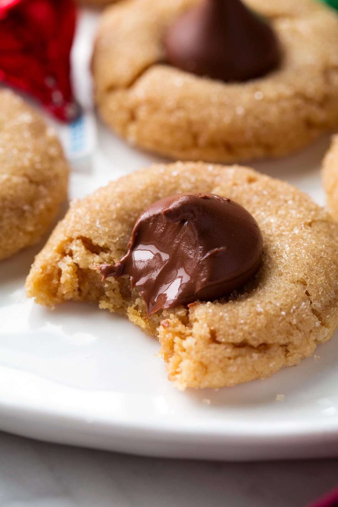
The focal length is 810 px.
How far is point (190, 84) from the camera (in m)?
0.162
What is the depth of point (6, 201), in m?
0.142
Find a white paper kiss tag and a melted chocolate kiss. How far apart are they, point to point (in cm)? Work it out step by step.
White paper kiss tag: at (79, 137), depth ≈ 17.2 cm
Melted chocolate kiss: at (189, 250), depth ≈ 12.7 cm
Gap in the image plane ≈ 3.3 cm
Depth gap = 17.2 - 12.7 = 4.5 cm
Distance = √(gap in the image plane² + depth gap²) = √(3.3² + 4.5²) = 5.6 cm
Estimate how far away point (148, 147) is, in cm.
16.6
